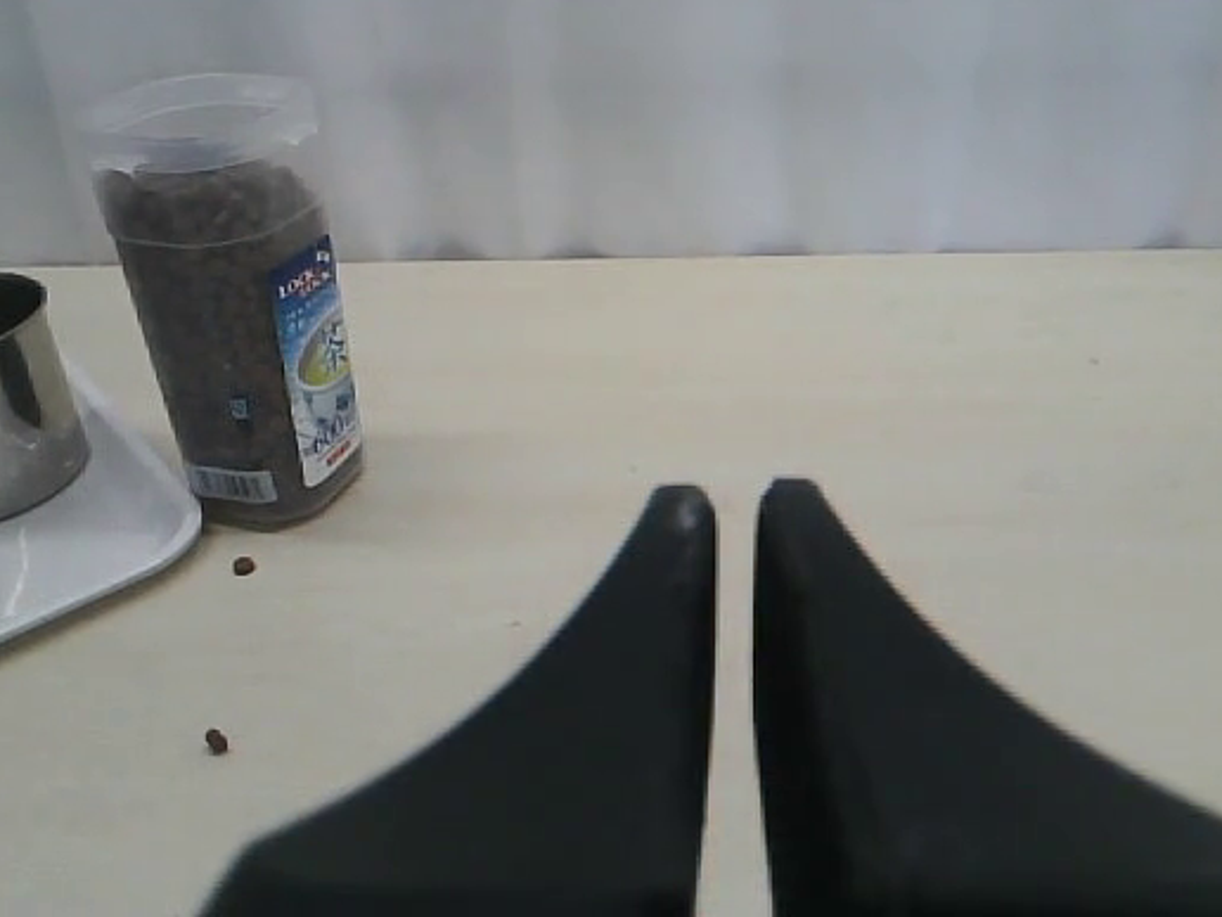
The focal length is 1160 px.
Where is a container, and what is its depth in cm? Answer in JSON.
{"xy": [214, 216], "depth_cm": 41.3}
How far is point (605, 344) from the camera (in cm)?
61.9
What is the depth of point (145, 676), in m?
0.406
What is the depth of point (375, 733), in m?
0.380
